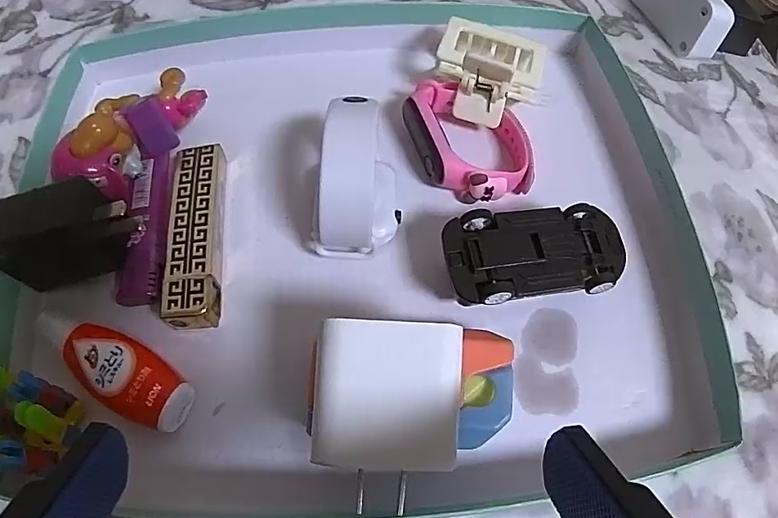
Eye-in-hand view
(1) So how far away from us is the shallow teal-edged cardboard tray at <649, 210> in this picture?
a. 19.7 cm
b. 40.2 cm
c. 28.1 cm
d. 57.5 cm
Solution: a
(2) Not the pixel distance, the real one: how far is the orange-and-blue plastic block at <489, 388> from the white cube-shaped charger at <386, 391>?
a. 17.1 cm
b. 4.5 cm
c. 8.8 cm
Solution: b
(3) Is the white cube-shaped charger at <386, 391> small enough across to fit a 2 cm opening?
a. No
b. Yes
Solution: a
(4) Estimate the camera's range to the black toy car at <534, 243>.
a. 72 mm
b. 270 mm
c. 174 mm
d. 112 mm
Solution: c
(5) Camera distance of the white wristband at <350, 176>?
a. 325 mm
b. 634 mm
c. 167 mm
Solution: c
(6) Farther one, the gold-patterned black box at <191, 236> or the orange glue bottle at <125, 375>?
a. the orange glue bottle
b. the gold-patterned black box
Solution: b
